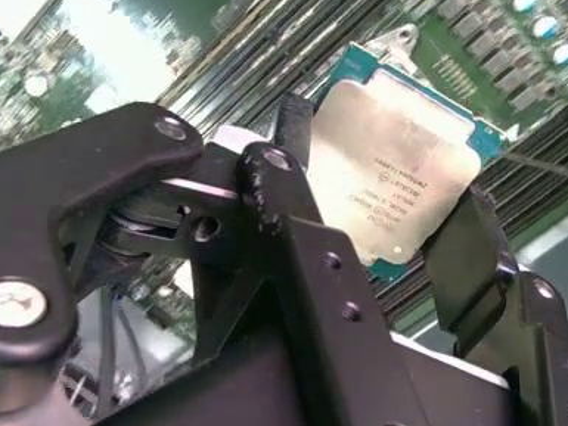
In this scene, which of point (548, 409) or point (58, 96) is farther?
point (58, 96)

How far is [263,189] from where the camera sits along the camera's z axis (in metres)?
0.10

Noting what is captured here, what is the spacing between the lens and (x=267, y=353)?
0.247 feet

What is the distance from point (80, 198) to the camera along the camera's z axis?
0.268 feet

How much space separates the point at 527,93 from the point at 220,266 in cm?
18.6

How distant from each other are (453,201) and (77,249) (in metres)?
0.09

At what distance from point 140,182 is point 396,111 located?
0.07 metres

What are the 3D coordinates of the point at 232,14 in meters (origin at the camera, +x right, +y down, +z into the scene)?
(-0.021, -0.082, 0.242)

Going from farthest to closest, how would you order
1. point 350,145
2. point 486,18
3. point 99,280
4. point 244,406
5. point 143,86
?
1. point 143,86
2. point 486,18
3. point 350,145
4. point 99,280
5. point 244,406

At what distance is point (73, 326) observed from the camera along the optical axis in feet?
0.21

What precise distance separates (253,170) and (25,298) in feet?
0.16

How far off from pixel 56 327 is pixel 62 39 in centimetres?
21.8

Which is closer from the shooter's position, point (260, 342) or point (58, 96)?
point (260, 342)

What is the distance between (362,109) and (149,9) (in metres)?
0.14

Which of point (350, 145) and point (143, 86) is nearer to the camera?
point (350, 145)

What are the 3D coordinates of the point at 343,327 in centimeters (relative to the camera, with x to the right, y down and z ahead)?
(0.8, 1.5, 7.4)

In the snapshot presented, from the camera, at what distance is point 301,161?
0.390 ft

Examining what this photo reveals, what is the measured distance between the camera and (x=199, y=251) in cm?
10.8

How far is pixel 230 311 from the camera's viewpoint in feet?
0.32

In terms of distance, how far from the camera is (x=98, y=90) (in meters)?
0.26

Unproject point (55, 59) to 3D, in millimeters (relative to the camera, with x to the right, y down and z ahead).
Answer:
(-97, -66, 257)

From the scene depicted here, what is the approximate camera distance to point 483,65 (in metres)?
0.24

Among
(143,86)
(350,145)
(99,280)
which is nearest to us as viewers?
(99,280)
